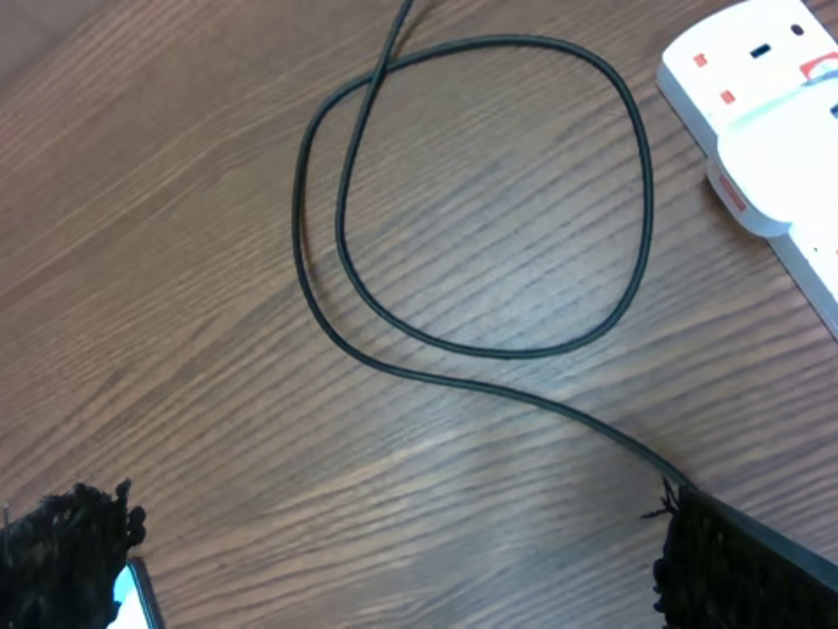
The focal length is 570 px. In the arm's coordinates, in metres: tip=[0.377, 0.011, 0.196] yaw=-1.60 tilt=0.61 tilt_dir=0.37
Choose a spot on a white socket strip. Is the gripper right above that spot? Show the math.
White socket strip: pixel (824, 208)
Spot straight below the gripper: (506, 432)
Gap right in the picture ~ 0.127 m
Gap up in the picture ~ 0.092 m
Picture right, in the arm's axes = (cos(yaw), sin(yaw)) = (cos(-1.60), sin(-1.60)) = (-0.029, -1.000)
Picture up, in the arm's axes = (-sin(yaw), cos(yaw)) = (1.000, -0.029)
Move = gap right * picture right + gap up * picture up = 0.127 * (-0.029, -1.000) + 0.092 * (1.000, -0.029) = (0.088, -0.130) m
New position = tip + move = (0.377, 0.011) + (0.088, -0.130) = (0.465, -0.119) m
Length of the move = sqrt(0.088**2 + (-0.130)**2) = 0.157 m
Lined up (within 0.02 m)? 0.157 >= 0.02, so no
